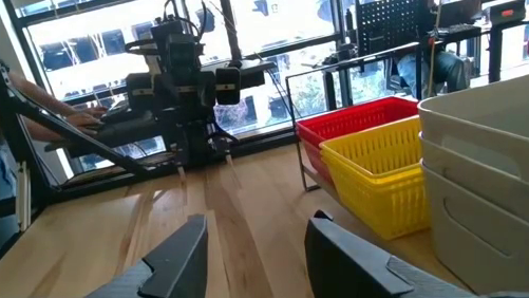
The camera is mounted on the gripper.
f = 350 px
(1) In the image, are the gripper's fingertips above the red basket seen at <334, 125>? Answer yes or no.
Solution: No.
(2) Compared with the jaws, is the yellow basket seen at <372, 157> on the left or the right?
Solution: right
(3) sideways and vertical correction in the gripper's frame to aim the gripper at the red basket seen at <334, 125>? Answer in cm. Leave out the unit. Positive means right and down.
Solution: [14.5, 5.8]
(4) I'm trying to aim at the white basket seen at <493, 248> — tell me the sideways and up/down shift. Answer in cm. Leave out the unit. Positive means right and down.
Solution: [15.8, 6.6]
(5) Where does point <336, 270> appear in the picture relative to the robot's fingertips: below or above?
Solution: Below.
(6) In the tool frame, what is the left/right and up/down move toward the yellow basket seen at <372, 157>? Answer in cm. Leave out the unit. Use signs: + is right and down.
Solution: [15.3, 6.7]
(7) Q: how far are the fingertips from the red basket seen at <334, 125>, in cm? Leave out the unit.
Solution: 42.5
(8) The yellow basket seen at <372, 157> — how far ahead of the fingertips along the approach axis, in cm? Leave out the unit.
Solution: 27.3
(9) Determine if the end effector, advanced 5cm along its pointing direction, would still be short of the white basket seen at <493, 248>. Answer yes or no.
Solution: Yes.
